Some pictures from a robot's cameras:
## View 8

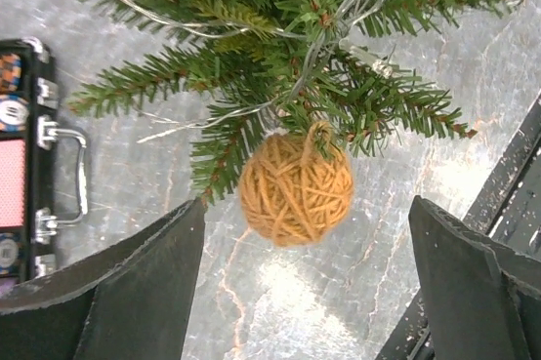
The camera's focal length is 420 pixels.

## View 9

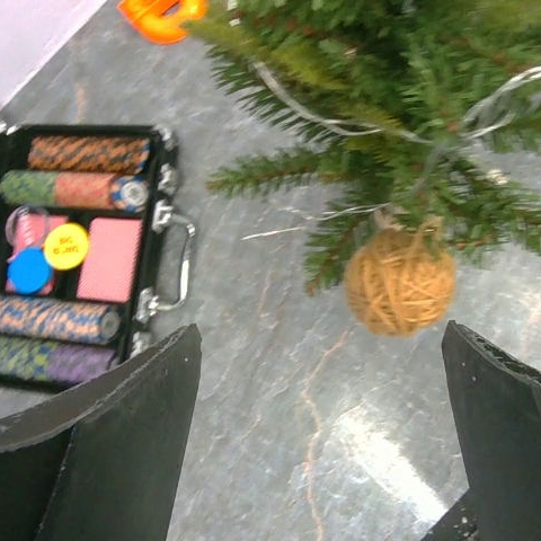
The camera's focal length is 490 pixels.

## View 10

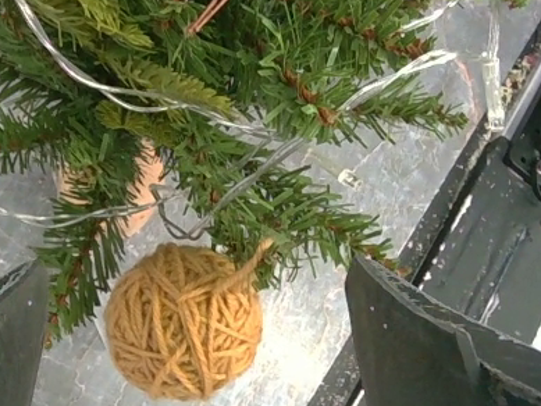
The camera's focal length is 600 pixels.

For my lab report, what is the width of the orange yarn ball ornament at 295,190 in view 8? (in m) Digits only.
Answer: 0.051
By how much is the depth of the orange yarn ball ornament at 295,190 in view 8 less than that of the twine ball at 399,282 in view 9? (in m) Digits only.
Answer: 0.042
